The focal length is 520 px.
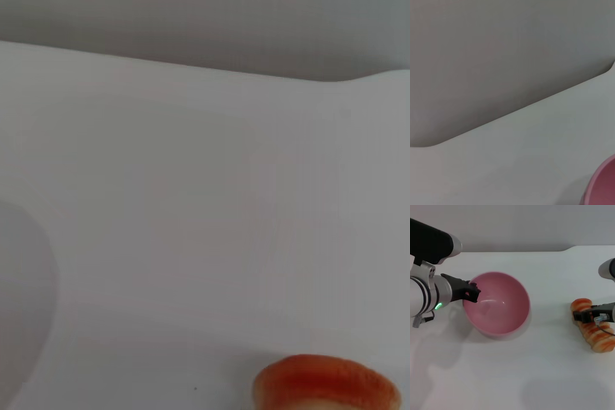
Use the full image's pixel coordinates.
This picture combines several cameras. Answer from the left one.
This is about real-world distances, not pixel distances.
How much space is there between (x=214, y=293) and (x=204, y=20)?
19.7 centimetres

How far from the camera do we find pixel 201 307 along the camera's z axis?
0.28 m

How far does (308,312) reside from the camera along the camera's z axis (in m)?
0.28

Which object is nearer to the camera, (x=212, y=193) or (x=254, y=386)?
(x=254, y=386)

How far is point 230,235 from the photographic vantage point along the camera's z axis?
30.4 centimetres

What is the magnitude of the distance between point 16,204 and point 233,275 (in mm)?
138

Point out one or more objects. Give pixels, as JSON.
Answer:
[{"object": "loaf", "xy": [328, 389]}]

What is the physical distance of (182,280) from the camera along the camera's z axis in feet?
0.94

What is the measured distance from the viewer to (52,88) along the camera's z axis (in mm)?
363

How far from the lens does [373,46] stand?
354mm

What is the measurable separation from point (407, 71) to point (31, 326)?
0.966ft

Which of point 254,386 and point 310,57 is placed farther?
point 310,57

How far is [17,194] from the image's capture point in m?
0.32

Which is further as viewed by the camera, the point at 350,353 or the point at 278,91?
the point at 278,91

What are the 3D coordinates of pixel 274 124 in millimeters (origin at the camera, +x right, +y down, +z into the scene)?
(46, -54, 348)

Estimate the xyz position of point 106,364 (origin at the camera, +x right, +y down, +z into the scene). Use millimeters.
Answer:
(-50, 81, 263)

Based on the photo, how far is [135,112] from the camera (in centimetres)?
35.3

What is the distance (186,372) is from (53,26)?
0.28 meters
